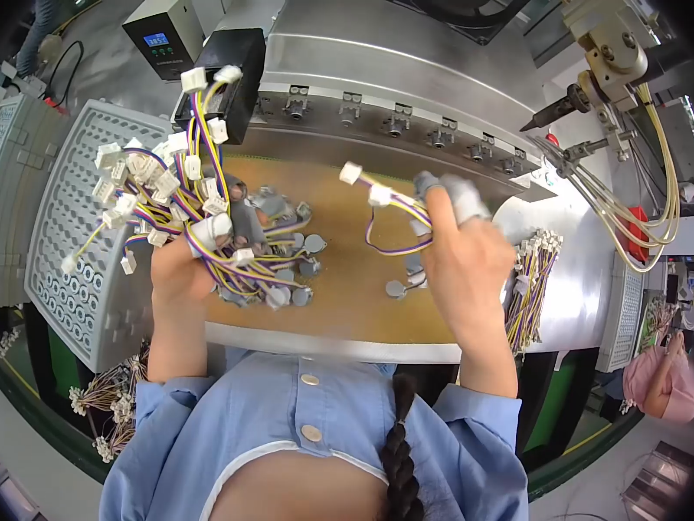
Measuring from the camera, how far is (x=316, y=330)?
355 millimetres

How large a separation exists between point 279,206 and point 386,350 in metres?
0.248

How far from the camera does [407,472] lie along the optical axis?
0.538 feet

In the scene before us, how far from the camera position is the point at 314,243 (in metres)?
0.347

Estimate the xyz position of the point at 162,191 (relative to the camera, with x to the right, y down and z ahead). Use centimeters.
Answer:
(-10.2, -3.9, 11.8)

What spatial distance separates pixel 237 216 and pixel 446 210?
14.5cm

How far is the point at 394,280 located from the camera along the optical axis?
361 millimetres

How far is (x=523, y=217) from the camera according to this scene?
1.623 feet

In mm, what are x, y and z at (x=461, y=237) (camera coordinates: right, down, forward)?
(83, -17, 180)

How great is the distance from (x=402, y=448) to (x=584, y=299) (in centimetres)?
238.6

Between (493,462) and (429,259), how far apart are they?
0.688ft

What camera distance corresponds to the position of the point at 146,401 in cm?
19.5

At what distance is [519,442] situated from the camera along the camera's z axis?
699mm

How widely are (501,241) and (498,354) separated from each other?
126mm

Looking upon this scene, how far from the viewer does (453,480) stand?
164 mm

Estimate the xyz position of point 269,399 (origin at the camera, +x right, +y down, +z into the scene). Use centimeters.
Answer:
(-6.7, 12.1, 20.2)

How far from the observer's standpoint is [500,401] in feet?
0.816
